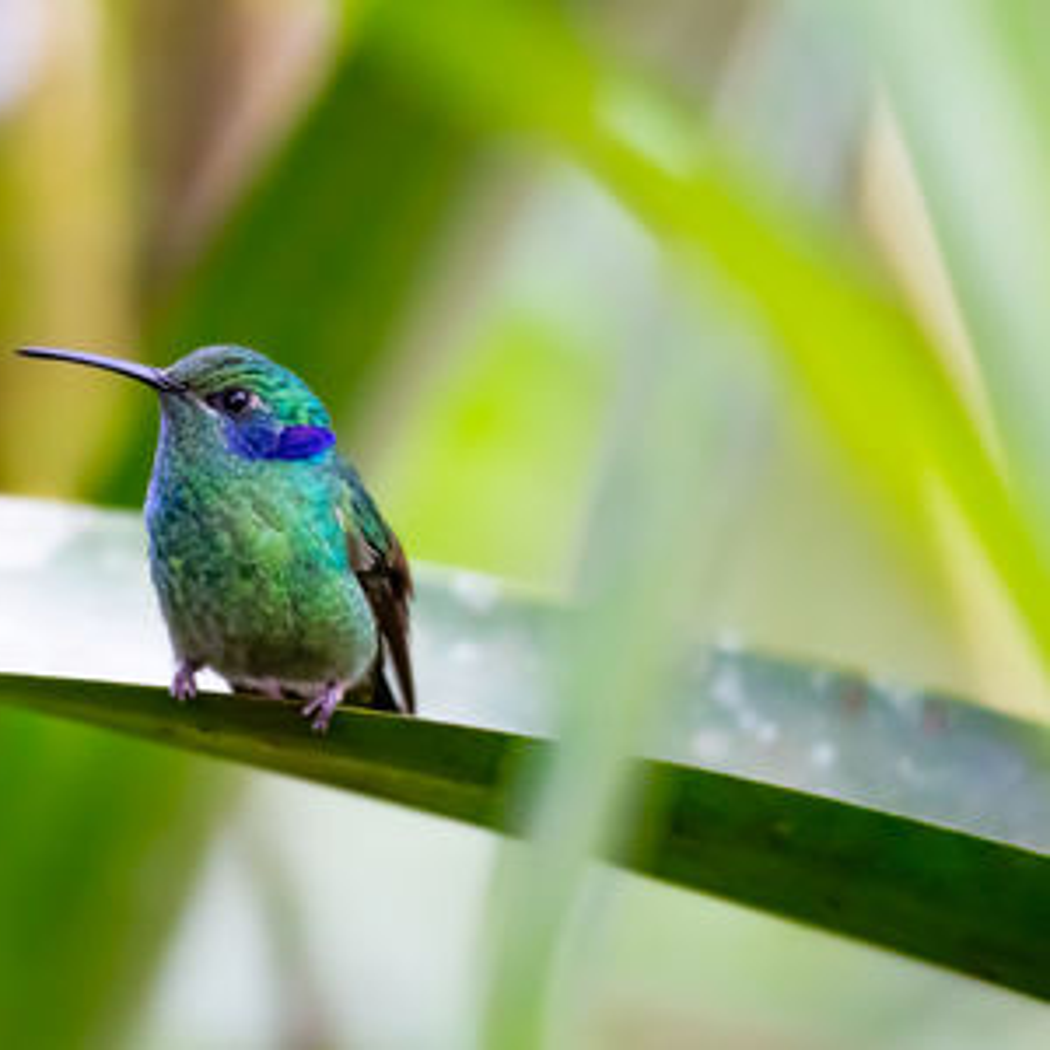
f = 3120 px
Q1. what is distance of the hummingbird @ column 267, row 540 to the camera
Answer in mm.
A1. Roughly 405 mm from the viewpoint.

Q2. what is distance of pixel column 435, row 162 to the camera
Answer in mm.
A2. Roughly 370 mm from the viewpoint.

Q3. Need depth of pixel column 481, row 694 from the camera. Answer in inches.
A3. Close to 13.7 in.

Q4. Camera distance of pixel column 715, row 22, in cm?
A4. The camera is 36.5 cm from pixel column 715, row 22.

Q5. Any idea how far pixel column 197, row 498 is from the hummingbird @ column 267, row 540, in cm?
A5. 1.4 cm

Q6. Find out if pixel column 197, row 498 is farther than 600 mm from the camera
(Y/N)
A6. N

